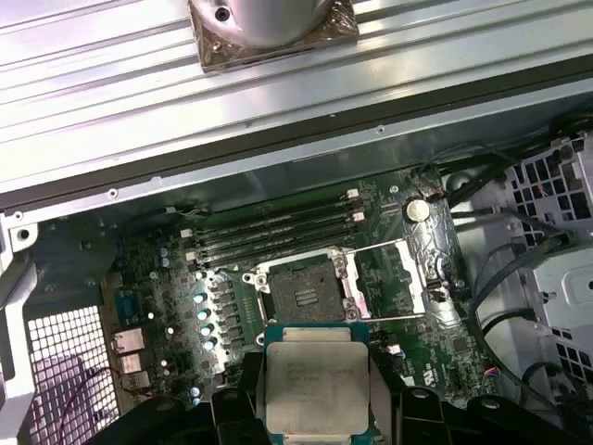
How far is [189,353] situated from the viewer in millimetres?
323

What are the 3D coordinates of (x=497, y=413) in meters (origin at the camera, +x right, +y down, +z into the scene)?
(0.057, 0.053, 0.102)

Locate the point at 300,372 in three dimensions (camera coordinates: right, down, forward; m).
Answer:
(0.003, 0.061, 0.154)

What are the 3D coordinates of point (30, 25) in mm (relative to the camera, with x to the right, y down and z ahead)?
(-271, -206, 374)

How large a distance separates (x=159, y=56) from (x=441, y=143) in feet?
0.942

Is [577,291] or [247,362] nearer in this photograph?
[247,362]

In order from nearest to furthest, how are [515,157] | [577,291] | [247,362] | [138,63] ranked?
[247,362], [577,291], [515,157], [138,63]

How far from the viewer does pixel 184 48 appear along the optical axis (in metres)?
0.370

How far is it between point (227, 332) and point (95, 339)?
0.334ft

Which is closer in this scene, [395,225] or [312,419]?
[312,419]

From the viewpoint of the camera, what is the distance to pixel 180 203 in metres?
0.287

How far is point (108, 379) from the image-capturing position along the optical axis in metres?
0.282

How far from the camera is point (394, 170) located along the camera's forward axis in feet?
1.081

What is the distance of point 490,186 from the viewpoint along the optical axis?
0.347 metres

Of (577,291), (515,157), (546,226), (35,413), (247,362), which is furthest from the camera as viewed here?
(515,157)

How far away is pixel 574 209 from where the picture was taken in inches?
10.46

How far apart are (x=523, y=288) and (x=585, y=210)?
4.11 inches

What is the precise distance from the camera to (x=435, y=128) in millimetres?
187

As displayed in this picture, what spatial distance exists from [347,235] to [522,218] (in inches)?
6.10

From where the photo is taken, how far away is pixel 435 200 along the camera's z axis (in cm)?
32.8

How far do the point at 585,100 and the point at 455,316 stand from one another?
7.43 inches

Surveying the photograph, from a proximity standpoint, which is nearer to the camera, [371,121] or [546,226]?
[371,121]

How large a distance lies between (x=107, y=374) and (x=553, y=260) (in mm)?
332
